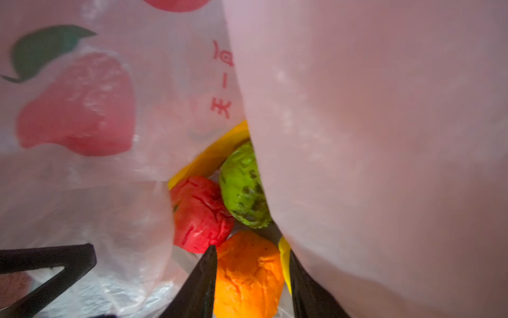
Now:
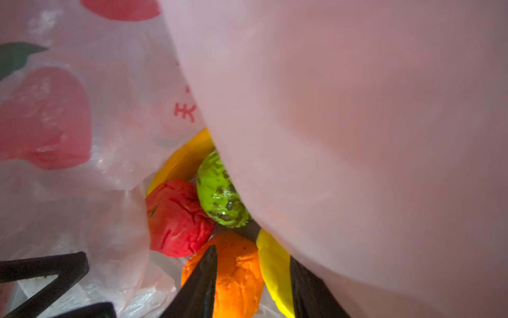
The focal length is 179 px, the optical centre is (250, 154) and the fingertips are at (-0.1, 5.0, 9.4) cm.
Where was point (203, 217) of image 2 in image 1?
[224, 215]
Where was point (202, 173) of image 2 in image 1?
[226, 171]
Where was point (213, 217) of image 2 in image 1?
[237, 216]
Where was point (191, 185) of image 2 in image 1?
[214, 183]
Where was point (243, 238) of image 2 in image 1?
[264, 239]
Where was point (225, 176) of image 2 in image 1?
[252, 176]
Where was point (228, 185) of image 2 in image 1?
[254, 185]
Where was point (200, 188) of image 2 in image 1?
[225, 186]
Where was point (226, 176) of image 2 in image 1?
[253, 176]
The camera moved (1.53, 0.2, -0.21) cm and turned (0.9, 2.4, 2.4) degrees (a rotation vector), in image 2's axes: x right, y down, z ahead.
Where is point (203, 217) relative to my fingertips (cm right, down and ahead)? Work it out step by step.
Same point in image 1: (224, 215)
Lens distortion: small
Without the rotation = (224, 215) rotated by (-0.9, -2.4, -2.4) degrees = (219, 220)
Shift in x = 219 − 203 = 16 px
Pixels from centre = 219 − 250 = -31 px
Depth = (focal length × move right − pixels from centre × move ahead) ÷ shift = (179 × 1.53 − (-31) × (-0.21)) ÷ 16 = (273.87 − 6.51) ÷ 16 = 267.36 ÷ 16 = 16.7 cm
Right of the camera ≈ -4.4 cm
Down from the camera ≈ 5.5 cm
Offset = (right, down, depth) − fingertips = (-4.4, 5.5, 16.7) − (-0.1, 5.0, 9.4) = (-4.3, 0.5, 7.3) cm
Would closing now pinch that exact spot? no
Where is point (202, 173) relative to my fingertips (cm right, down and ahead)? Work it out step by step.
Same point in image 1: (226, 171)
Lens distortion: small
Without the rotation = (226, 171) rotated by (-0.9, -2.4, -2.4) degrees = (219, 175)
Shift in x = 219 − 202 = 17 px
Pixels from centre = 219 − 250 = -31 px
Depth = (focal length × move right − pixels from centre × move ahead) ÷ shift = (179 × 1.53 − (-31) × (-0.21)) ÷ 17 = (273.87 − 6.51) ÷ 17 = 267.36 ÷ 17 = 15.7 cm
Right of the camera = (x − centre x) × depth ÷ focal length = (202 − 250) × 15.7 ÷ 179 = -4.2 cm
Down from the camera = (y − centre y) × depth ÷ focal length = (173 − 154) × 15.7 ÷ 179 = 1.7 cm
Offset = (right, down, depth) − fingertips = (-4.2, 1.7, 15.7) − (-0.1, 5.0, 9.4) = (-4.1, -3.3, 6.3) cm
Would closing now pinch that exact spot? no
